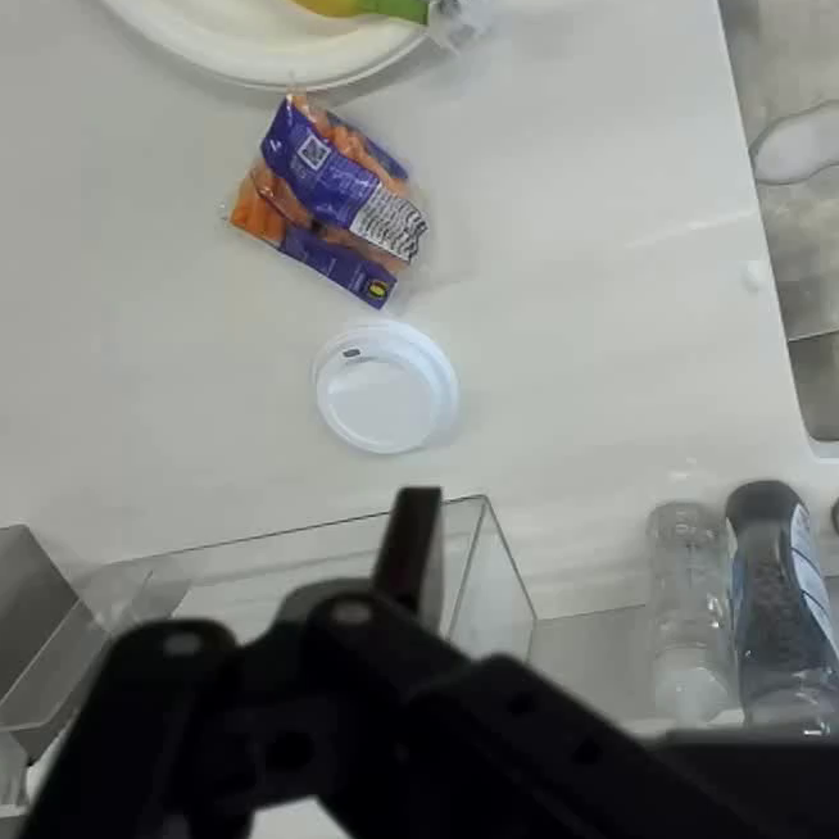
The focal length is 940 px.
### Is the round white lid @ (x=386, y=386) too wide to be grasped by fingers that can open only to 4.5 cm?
Yes.

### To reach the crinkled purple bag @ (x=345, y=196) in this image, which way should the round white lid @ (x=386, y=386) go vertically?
up

